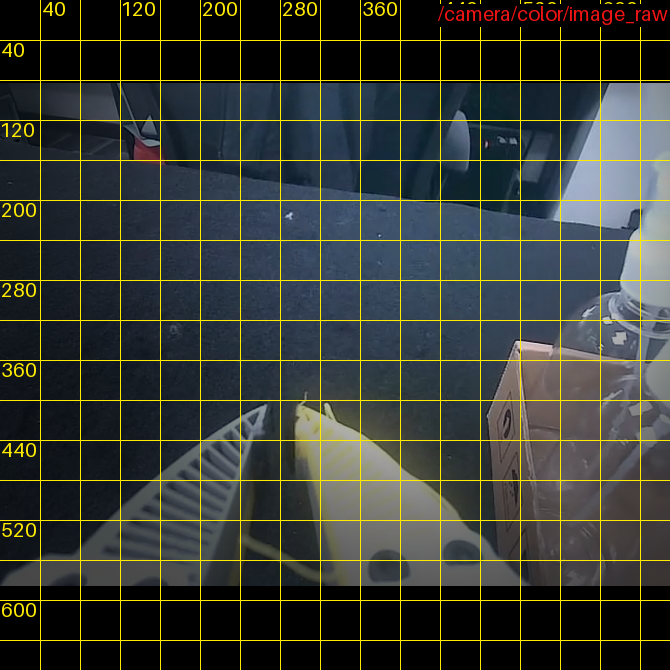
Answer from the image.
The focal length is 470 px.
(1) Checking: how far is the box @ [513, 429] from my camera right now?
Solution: 19.4 cm
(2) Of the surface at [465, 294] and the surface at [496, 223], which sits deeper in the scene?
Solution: The surface at [496, 223]
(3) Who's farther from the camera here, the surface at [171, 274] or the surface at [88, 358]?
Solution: The surface at [171, 274]
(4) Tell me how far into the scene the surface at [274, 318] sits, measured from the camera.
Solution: 28.1 cm
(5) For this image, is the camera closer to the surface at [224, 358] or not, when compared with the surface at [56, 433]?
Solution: Nope
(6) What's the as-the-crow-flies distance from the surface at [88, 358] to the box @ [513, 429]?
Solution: 21.0 cm
